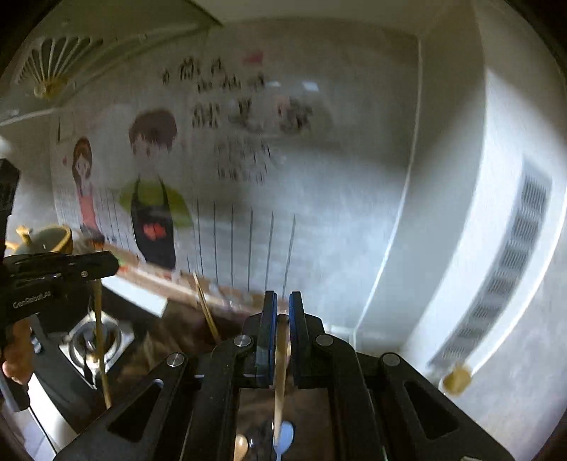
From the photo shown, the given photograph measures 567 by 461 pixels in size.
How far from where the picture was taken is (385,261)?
383mm

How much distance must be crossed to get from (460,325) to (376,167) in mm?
270

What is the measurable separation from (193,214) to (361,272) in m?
0.368

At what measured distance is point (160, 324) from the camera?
459 millimetres

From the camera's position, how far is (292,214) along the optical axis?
39.1cm

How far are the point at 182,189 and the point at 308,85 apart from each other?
32.2 cm

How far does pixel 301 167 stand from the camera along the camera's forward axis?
0.352 meters

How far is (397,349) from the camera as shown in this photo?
235 mm

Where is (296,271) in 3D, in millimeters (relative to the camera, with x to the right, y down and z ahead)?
(28, 63, 440)

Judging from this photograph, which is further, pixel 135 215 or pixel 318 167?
pixel 135 215

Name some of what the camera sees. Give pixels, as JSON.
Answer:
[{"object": "hanging chopstick", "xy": [280, 372]}, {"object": "blue spoon", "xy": [284, 438]}]

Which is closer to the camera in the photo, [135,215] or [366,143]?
[366,143]

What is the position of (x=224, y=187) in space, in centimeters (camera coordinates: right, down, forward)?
(-11.1, -10.2, 39.9)

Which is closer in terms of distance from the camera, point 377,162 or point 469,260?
point 469,260

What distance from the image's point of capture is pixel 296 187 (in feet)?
1.208

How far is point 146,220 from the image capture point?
48.4 cm

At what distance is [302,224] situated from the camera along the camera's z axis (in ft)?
1.296

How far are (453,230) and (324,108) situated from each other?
0.863 ft
